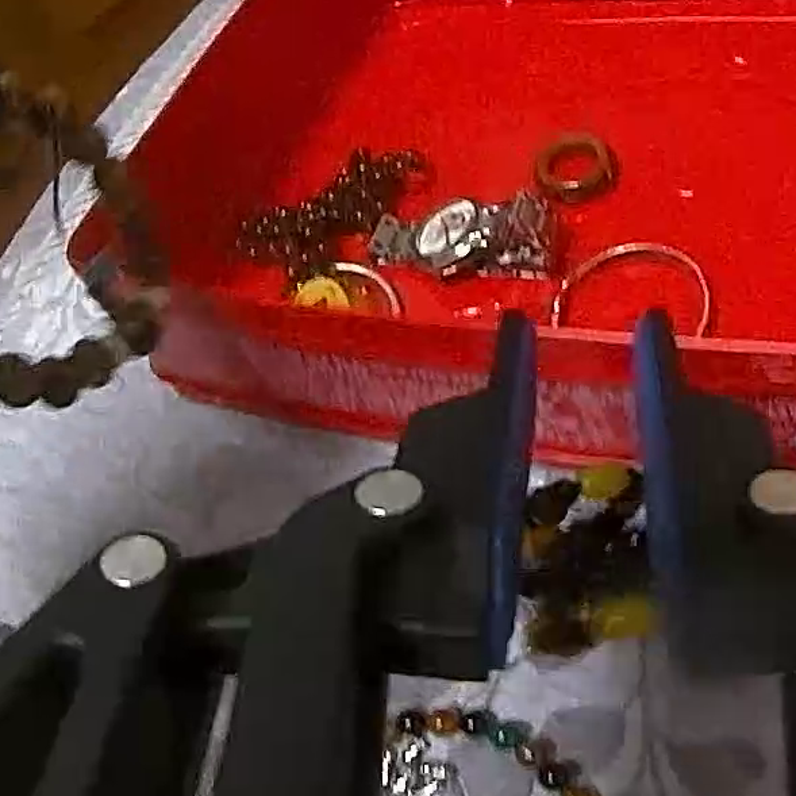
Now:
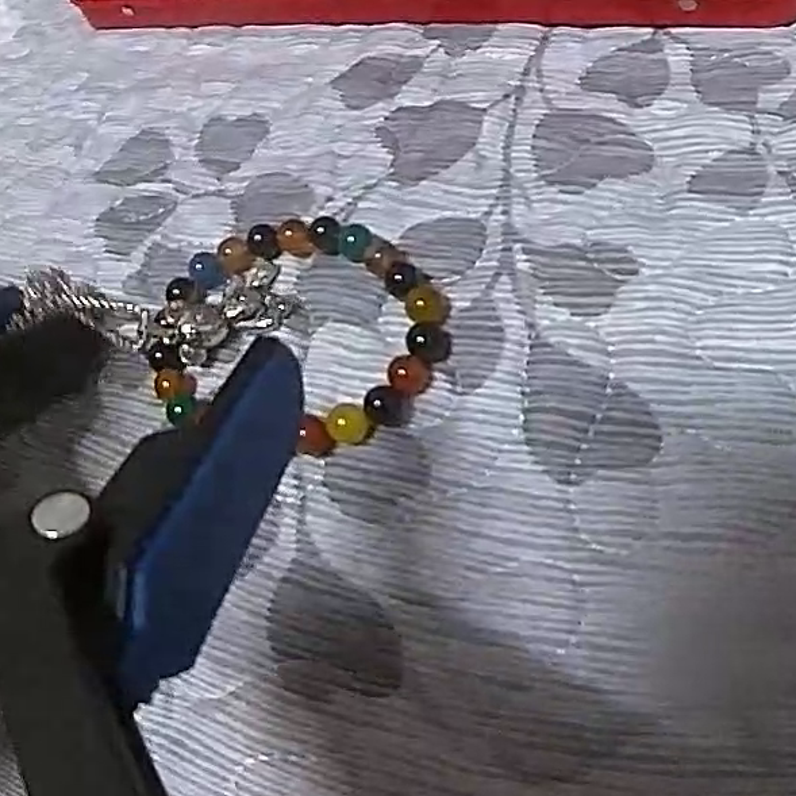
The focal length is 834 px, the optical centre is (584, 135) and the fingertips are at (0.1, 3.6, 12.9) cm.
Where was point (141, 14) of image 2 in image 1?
[232, 404]
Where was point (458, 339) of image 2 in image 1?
out of view
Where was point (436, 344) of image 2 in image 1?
out of view
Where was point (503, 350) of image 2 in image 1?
out of view
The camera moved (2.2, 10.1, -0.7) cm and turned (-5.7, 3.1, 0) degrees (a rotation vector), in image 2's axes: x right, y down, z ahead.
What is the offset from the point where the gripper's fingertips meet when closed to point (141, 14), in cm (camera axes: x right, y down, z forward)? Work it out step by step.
Same point in image 1: (232, 404)
Lens distortion: too large to triangulate
Depth ≈ 24.4 cm
Right of the camera ≈ -14.6 cm
Down from the camera ≈ -4.0 cm
From the fingertips = (right, down, depth) - fingertips = (-14.6, -4.0, 24.4) - (0.1, 3.6, 12.9) = (-14.7, -7.6, 11.5) cm
If I closed now, would that point be between the fingertips? no
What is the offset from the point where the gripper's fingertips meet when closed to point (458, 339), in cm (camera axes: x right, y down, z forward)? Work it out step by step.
Same point in image 1: out of view, so can't triangulate
Depth ≈ 16.1 cm
Right of the camera ≈ -2.5 cm
Down from the camera ≈ 4.1 cm
From the fingertips = (right, down, depth) - fingertips = (-2.5, 4.1, 16.1) - (0.1, 3.6, 12.9) = (-2.6, 0.5, 3.2) cm
If I closed now, would that point be between the fingertips? no
